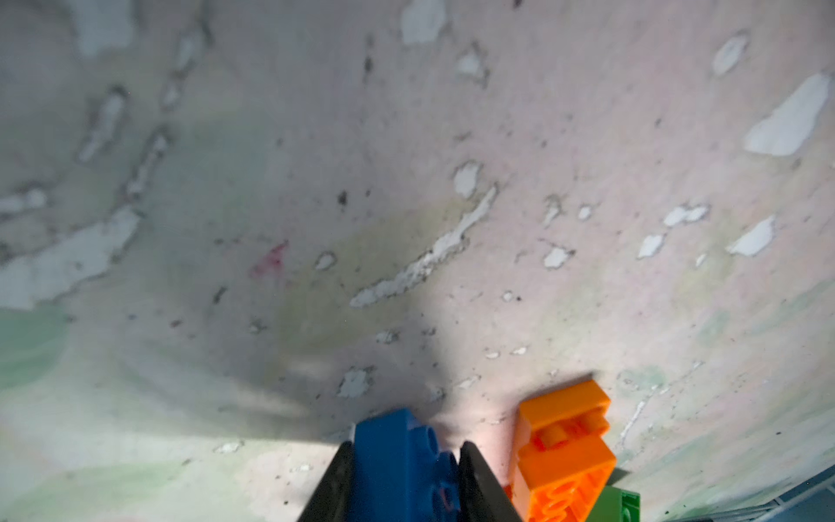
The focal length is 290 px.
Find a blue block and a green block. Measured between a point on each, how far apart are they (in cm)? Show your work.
Blue block: pixel (404, 488), depth ≈ 7.4 cm
Green block: pixel (619, 504), depth ≈ 17.0 cm
Offset in the image plane ≈ 14.3 cm
Depth offset = 17.0 - 7.4 = 9.6 cm
Straight-line distance = √(offset in the image plane² + depth offset²) = √(14.3² + 9.6²) = 17.2 cm
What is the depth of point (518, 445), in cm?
11.8
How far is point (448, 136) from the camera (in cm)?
5.5
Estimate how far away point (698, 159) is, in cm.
7.1
